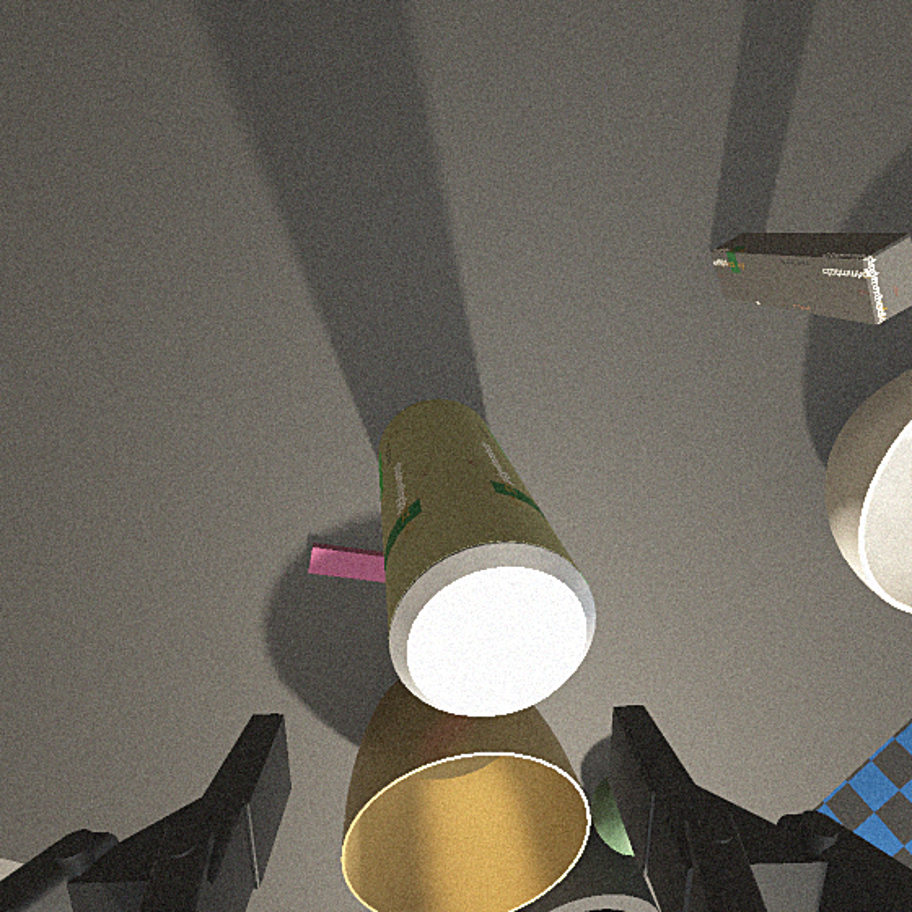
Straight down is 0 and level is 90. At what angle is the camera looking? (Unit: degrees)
~23°
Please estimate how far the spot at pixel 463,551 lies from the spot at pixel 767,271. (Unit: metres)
~0.172 m
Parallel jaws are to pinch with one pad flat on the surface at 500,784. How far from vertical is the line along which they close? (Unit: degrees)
~72°
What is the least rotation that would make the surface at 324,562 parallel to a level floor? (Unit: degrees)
~0°
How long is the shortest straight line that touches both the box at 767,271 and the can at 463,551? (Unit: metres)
~0.122 m
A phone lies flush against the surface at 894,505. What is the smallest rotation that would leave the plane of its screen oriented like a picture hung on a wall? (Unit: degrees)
~49°
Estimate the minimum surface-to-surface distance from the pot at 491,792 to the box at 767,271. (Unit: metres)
~0.208 m
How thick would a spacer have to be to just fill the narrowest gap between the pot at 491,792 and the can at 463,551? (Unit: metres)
~0.082 m
